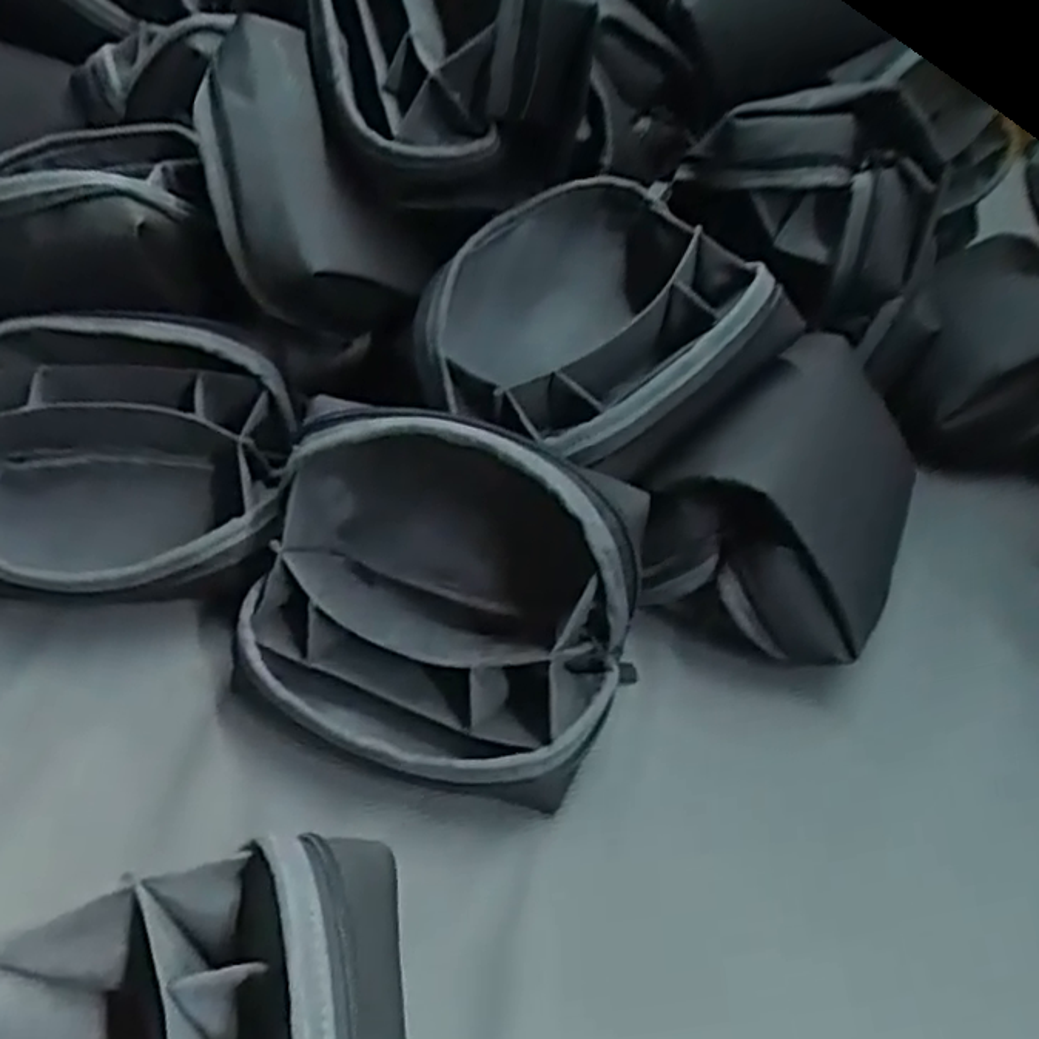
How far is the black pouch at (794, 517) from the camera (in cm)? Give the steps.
Edge pixels: (805, 333), (803, 664)
Real size ≈ 16.4 cm
Apparent size = sqrt((805 - 803)^2 + (664 - 333)^2) = 331 px
Focal length ≈ 970 px
Distance from the camera = focal length * real size / apparent size = 970 * 16.4 / 331 = 48.1 cm
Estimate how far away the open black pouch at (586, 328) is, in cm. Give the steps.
Edge pixels: (429, 403), (664, 203)
Real size ≈ 14.9 cm
Apparent size = sqrt((664 - 429)^2 + (403 - 203)^2) = 309 px
Distance from the camera = focal length * real size / apparent size = 970 * 14.9 / 309 = 46.8 cm
